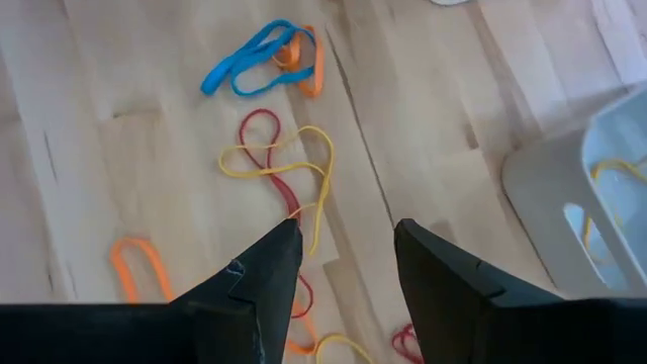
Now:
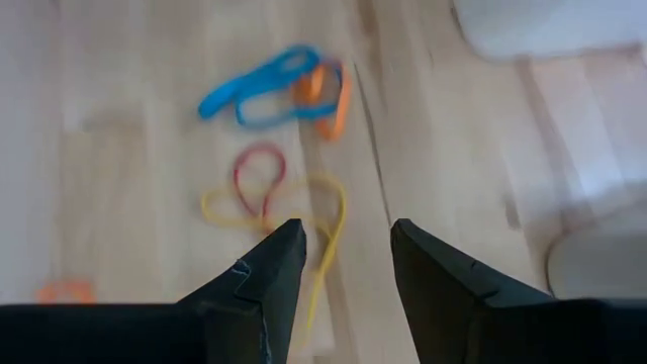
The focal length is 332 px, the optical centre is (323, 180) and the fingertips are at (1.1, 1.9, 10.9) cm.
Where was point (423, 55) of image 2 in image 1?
[383, 9]
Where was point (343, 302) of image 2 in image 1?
[343, 229]
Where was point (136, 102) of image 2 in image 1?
[150, 89]
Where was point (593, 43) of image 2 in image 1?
out of view
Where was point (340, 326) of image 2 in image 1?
[341, 246]
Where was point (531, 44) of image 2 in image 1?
out of view
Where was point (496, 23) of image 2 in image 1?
out of view
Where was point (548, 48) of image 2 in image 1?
out of view
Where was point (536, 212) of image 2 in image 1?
[490, 134]
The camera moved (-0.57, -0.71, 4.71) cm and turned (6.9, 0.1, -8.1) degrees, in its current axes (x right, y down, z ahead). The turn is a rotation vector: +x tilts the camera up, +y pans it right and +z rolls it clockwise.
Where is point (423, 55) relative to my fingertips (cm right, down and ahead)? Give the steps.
Same point in image 1: (383, 9)
Lens distortion: small
Without the rotation = (383, 9) rotated by (-6.9, -0.1, 8.1) degrees = (399, 66)
Shift in x = 399 - 423 = -24 px
Pixels from centre = 399 - 323 = 76 px
Depth = (focal length × move right - pixels from centre × move ahead) / shift = (332 × (-0.57) - 76 × 4.71) / (-24) = (-189.24 - 357.96) / (-24) = -547.2 / (-24) = 22.8 cm
Right of the camera = (x - centre x) × depth / focal length = (423 - 323) × 22.8 / 332 = 6.9 cm
Down from the camera = (y - centre y) × depth / focal length = (55 - 180) × 22.8 / 332 = -8.6 cm
From the fingertips = (right, down, depth) - fingertips = (6.9, -8.6, 22.8) - (1.1, 1.9, 10.9) = (5.8, -10.5, 11.9) cm
Between the fingers? no
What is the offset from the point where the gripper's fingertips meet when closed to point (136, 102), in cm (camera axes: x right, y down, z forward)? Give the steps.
Same point in image 1: (150, 89)
Lens distortion: small
Without the rotation = (150, 89) rotated by (-6.9, -0.1, 8.1) degrees = (166, 108)
Shift in x = 166 - 136 = 30 px
Pixels from centre = 166 - 323 = -157 px
Depth = (focal length × move right - pixels from centre × move ahead) / shift = (332 × (-0.57) - (-157) × 4.71) / 30 = (-189.24 - (-739.47)) / 30 = 550.23 / 30 = 18.3 cm
Right of the camera = (x - centre x) × depth / focal length = (136 - 323) × 18.3 / 332 = -10.3 cm
Down from the camera = (y - centre y) × depth / focal length = (102 - 180) × 18.3 / 332 = -4.3 cm
From the fingertips = (right, down, depth) - fingertips = (-10.3, -4.3, 18.3) - (1.1, 1.9, 10.9) = (-11.4, -6.2, 7.4) cm
Between the fingers? no
